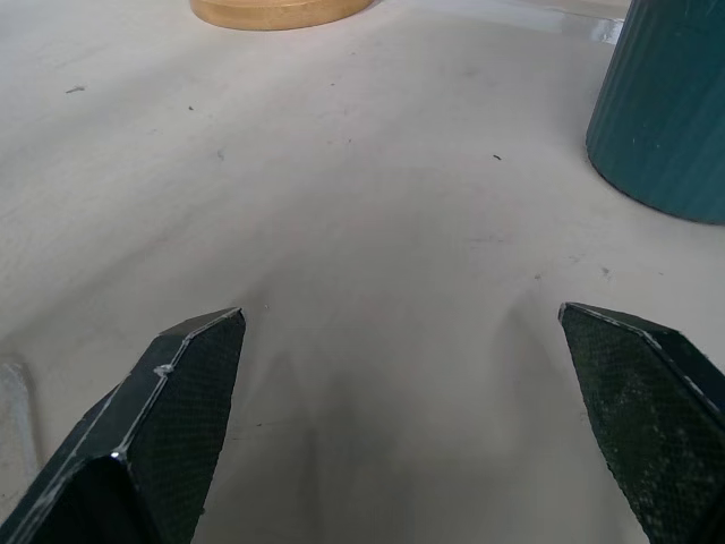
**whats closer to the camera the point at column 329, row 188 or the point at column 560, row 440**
point at column 560, row 440

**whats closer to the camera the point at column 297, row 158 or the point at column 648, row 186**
point at column 648, row 186

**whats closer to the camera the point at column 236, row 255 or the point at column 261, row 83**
point at column 236, row 255

